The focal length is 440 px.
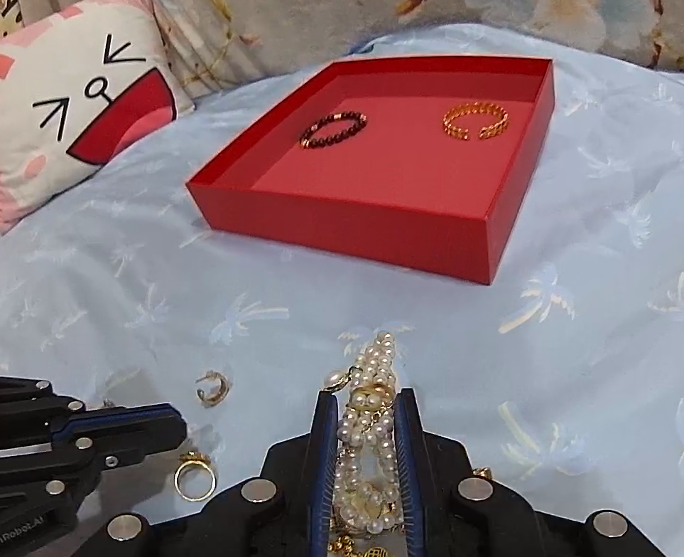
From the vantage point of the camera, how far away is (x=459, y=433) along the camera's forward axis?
17.9 cm

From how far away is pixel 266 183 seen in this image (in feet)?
1.288

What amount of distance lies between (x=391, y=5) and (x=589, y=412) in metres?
0.510

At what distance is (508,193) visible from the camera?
240 mm

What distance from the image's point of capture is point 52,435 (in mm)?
141

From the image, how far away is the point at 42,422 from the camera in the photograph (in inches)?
5.99

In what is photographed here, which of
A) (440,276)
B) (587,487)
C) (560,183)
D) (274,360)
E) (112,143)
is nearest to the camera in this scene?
(587,487)

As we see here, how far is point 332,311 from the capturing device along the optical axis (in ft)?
0.839

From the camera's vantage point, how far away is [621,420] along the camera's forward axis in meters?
0.159

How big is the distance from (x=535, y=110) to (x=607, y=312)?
6.17 inches

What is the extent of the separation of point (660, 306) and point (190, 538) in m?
0.244

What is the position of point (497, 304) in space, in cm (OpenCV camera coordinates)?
(8.5, 1.4, 23.2)

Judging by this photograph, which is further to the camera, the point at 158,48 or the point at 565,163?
the point at 158,48

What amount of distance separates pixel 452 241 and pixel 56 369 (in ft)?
0.939

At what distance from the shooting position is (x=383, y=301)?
25.3cm

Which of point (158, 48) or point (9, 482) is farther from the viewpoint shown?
point (158, 48)

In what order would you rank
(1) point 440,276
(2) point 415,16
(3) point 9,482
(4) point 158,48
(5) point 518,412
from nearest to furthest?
(3) point 9,482 < (5) point 518,412 < (1) point 440,276 < (2) point 415,16 < (4) point 158,48

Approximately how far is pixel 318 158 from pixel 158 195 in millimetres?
189

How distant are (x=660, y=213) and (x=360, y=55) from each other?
432 millimetres

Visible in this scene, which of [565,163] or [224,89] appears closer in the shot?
[565,163]

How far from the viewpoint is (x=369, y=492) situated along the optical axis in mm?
124

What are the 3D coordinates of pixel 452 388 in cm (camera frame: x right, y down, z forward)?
(5.2, 5.2, 19.8)

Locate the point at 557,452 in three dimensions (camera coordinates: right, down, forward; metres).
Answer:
(0.090, 0.073, 0.159)
